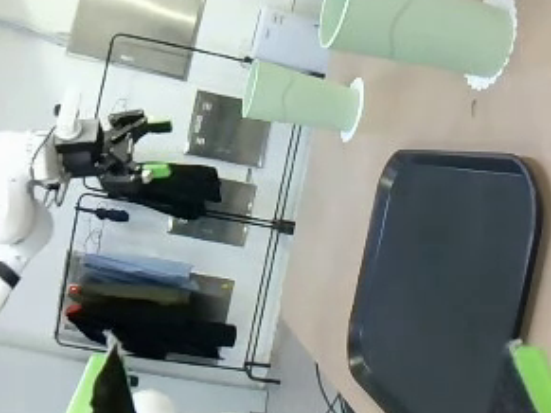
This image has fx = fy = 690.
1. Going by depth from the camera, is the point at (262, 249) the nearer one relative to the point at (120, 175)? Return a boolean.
False
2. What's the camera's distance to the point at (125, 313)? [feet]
Approx. 13.7 feet
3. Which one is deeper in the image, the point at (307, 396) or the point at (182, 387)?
The point at (182, 387)
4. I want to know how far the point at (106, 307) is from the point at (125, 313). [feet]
Approx. 0.4 feet
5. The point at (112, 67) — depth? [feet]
Approx. 13.8 feet
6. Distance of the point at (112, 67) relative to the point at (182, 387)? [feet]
Approx. 6.9 feet
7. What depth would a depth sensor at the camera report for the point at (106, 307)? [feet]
Approx. 13.6 feet
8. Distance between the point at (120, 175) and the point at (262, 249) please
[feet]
Approx. 11.0 feet
